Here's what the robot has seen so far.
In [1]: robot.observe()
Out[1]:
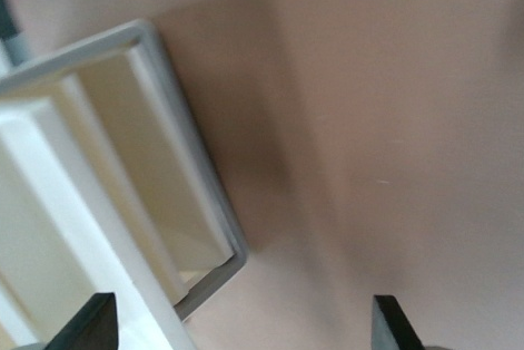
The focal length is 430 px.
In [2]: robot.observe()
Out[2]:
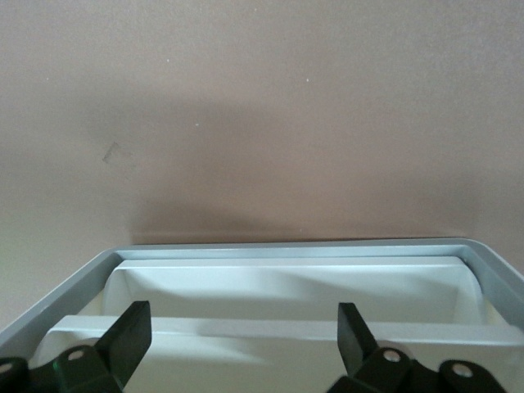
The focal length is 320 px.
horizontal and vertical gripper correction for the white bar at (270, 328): 1.3 centimetres right, 0.5 centimetres down
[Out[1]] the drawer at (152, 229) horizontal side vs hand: Left
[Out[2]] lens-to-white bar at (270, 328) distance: 16.5 centimetres
